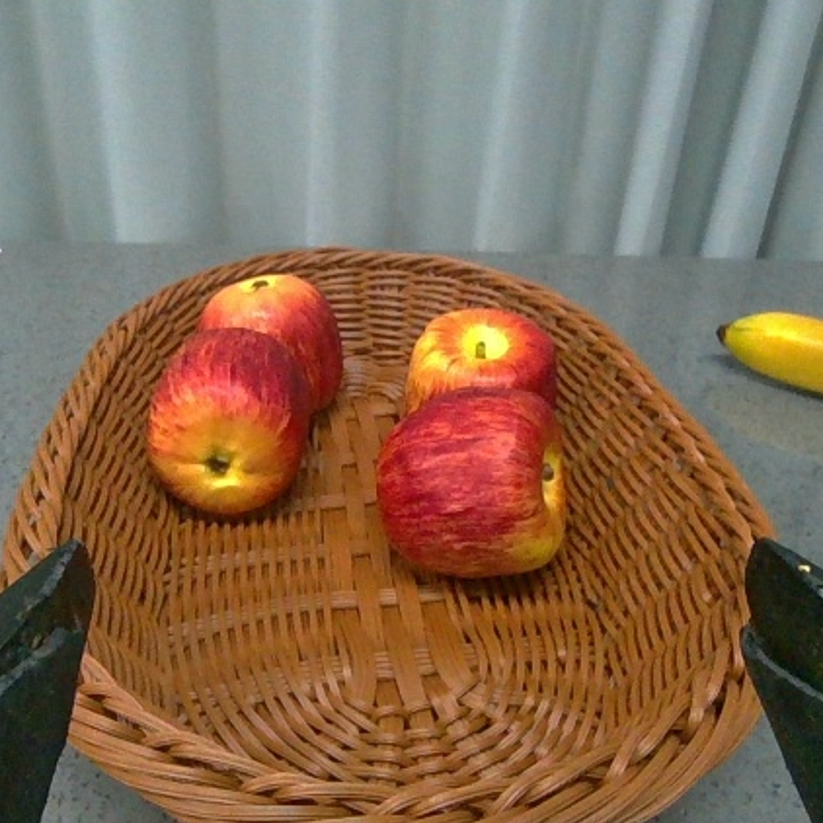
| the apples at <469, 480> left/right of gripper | Right |
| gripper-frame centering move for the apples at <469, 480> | Right by 3.5cm / down by 8.4cm |
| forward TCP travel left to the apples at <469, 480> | 12.8cm |
